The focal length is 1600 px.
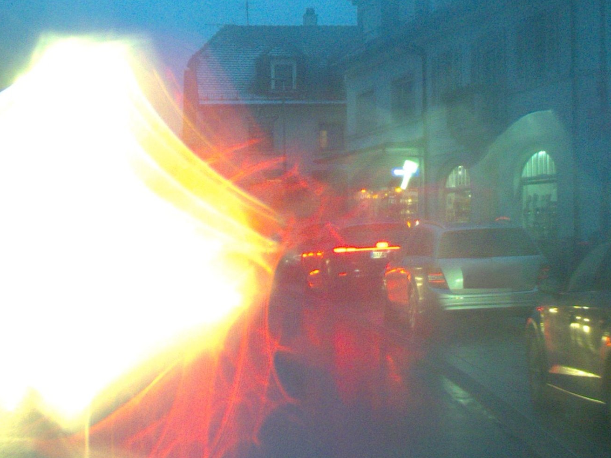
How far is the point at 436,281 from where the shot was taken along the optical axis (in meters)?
19.9

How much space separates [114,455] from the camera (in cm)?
1036

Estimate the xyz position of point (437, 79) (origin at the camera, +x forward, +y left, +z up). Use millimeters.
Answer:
(49730, -4097, 4613)

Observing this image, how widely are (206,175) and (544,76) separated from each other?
30866 millimetres

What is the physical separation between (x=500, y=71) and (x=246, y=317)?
10415mm

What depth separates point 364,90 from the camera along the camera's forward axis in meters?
58.4

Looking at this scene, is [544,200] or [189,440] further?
[544,200]

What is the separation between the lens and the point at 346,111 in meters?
70.0

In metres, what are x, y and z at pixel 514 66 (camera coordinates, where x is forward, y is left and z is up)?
(42.20, -5.50, 4.26)

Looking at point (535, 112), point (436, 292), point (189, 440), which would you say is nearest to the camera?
point (189, 440)

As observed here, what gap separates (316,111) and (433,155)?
20.7 metres

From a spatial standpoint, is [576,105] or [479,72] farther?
[479,72]

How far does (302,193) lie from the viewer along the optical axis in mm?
67788

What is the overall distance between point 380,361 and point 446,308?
9.03m

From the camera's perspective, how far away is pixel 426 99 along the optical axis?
5008 cm

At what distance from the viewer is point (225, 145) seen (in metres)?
69.6

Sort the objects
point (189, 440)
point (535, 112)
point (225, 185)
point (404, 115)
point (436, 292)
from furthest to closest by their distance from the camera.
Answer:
1. point (225, 185)
2. point (404, 115)
3. point (535, 112)
4. point (436, 292)
5. point (189, 440)

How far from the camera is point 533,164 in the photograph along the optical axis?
41547 millimetres

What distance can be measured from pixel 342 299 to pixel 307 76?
42.6 metres

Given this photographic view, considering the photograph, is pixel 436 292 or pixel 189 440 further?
pixel 436 292

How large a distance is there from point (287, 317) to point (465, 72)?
13.0 m

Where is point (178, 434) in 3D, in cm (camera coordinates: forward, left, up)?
(1115, 89, -143)

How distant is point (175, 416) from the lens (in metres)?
12.3
